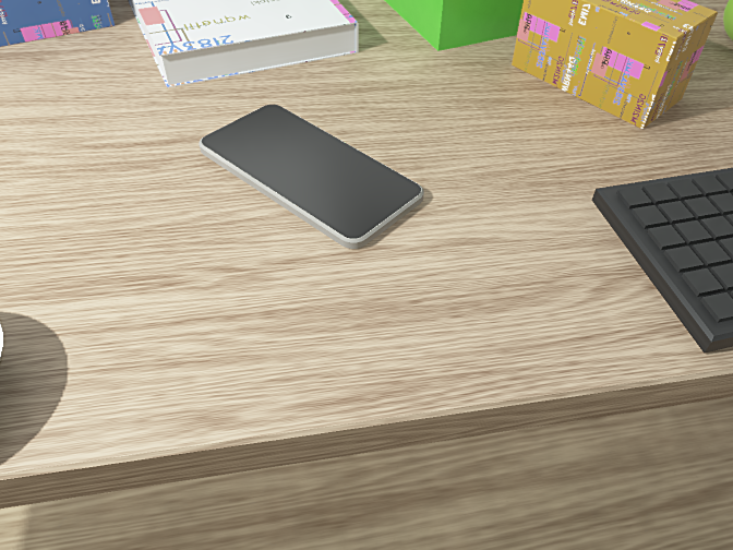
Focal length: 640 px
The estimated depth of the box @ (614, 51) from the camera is 46.5 cm.
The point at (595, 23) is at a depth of 46.5 cm.
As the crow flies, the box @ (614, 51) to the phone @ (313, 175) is 24.6 cm.
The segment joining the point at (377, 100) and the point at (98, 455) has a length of 32.5 cm.
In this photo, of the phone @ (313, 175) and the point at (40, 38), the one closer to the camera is the phone @ (313, 175).
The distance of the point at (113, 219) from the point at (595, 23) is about 36.5 cm.
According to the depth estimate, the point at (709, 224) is 38.1 cm from the camera.
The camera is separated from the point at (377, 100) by 50.0 cm.
